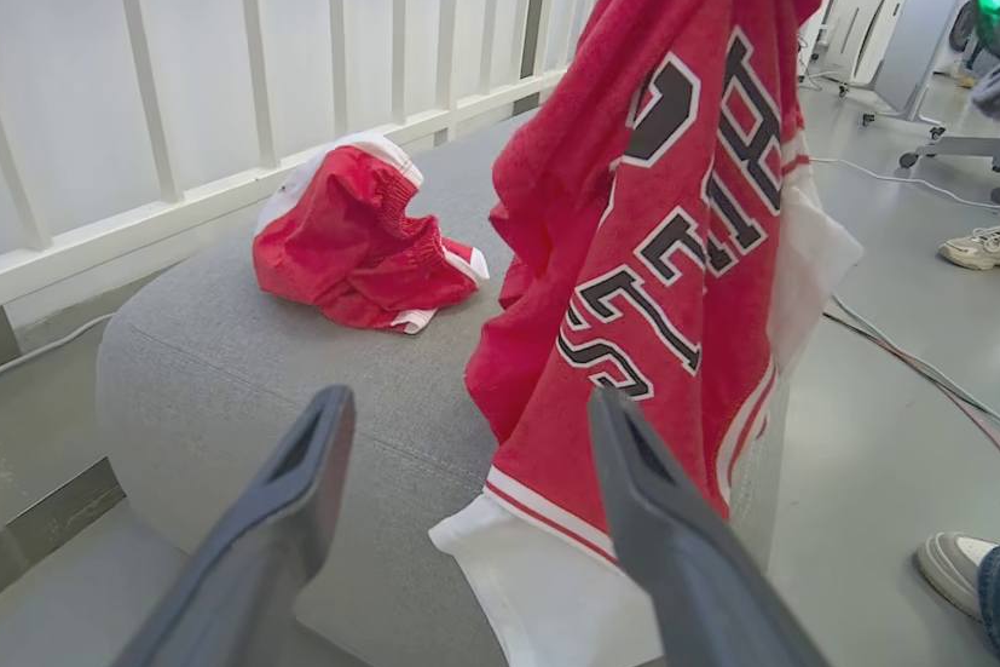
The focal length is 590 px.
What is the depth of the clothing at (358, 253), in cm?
41.1
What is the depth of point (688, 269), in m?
0.237
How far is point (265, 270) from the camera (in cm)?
43.2
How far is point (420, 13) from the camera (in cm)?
116.0
